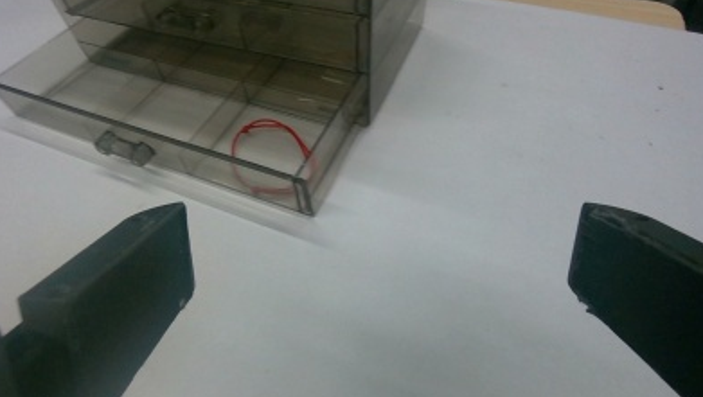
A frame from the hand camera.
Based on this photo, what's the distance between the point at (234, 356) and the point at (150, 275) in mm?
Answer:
About 104 mm
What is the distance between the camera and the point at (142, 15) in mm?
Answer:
About 240 mm
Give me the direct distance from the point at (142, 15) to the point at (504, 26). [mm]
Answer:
About 268 mm
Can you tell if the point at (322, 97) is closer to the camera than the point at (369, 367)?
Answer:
Nope
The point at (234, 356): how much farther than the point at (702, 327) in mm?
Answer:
About 98 mm
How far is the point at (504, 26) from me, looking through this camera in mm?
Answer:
About 316 mm
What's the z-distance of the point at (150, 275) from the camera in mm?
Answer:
About 71 mm
